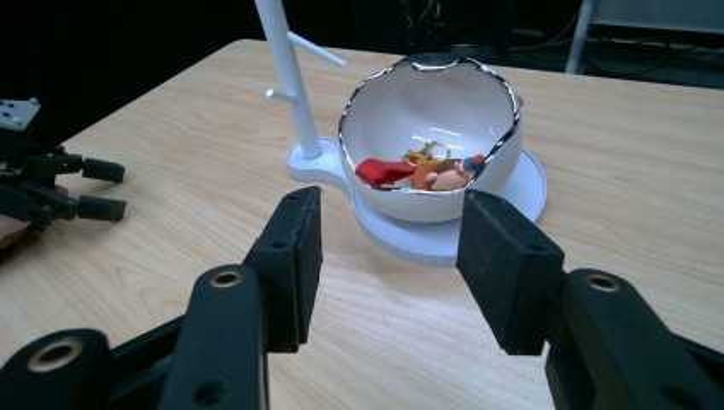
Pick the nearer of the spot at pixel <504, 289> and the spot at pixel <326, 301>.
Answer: The spot at pixel <504, 289>
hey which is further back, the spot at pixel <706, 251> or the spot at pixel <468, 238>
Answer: The spot at pixel <706, 251>
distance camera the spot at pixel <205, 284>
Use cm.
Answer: 6.9 centimetres
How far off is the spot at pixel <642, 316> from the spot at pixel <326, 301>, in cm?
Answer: 23.8 centimetres
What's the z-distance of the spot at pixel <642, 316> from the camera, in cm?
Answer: 6.1 centimetres
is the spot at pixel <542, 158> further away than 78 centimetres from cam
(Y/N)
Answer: N
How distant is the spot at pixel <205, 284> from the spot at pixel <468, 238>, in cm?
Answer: 6.8 centimetres
